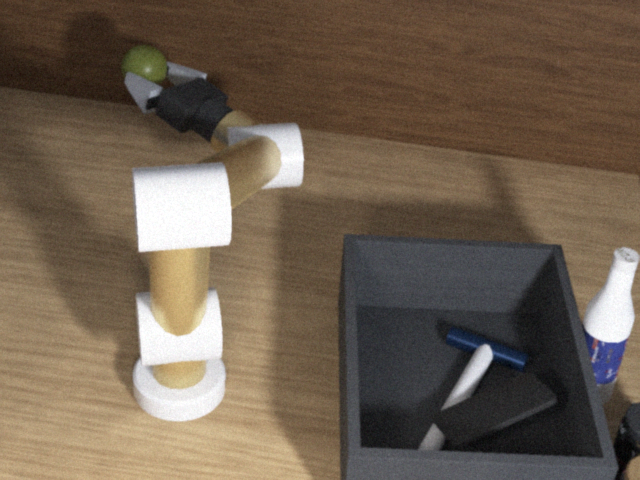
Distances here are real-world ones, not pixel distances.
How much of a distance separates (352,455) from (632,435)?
0.348 m

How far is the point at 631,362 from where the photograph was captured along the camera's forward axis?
5.293ft

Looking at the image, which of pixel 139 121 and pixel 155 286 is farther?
pixel 139 121

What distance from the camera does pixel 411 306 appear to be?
167.0 cm

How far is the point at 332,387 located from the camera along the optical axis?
5.057ft

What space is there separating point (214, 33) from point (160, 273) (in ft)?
2.401

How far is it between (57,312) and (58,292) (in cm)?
4.2

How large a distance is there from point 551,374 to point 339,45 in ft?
2.188

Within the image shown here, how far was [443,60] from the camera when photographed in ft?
6.257

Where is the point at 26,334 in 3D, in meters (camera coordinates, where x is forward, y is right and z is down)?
(1.586, -0.397, 0.128)

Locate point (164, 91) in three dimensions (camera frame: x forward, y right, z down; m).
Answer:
(1.669, -0.221, -0.211)

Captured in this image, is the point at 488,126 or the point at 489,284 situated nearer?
the point at 489,284

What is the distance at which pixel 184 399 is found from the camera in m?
1.461

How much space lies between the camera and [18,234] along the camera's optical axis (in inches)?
69.08

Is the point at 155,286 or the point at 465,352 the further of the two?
the point at 465,352

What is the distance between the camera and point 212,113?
1660 mm

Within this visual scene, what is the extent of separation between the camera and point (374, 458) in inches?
50.93
